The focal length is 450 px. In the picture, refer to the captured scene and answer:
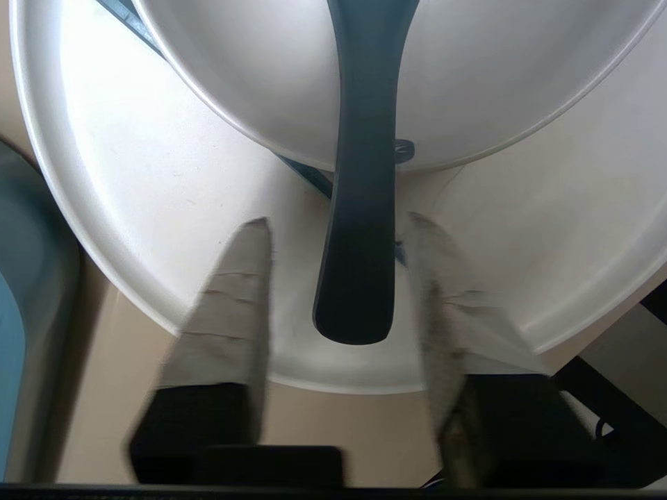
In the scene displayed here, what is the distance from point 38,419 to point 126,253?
11.8cm

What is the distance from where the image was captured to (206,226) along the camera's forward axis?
0.610ft

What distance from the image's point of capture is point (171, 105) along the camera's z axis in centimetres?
16.3

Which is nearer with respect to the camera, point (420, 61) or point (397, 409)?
point (420, 61)

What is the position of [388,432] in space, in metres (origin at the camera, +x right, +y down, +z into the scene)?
(0.029, 0.099, 0.246)

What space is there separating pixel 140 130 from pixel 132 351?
0.112 metres

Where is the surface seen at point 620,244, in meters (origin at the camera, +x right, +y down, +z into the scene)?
(0.117, -0.002, 0.195)

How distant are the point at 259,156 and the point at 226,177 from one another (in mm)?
16

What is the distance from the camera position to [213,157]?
0.173 meters

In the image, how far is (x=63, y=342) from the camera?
0.691ft

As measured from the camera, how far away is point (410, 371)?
217 mm

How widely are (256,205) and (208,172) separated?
0.023 metres

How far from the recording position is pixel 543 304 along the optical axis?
0.678 feet

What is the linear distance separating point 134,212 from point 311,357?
10.3cm

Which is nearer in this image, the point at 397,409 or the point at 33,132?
the point at 33,132

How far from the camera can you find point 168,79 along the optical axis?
158 millimetres

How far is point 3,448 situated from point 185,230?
0.150 meters

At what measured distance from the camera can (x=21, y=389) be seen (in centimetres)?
17.8

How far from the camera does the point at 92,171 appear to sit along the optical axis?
170mm

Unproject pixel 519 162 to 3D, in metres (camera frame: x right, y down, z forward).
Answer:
(0.071, -0.034, 0.180)
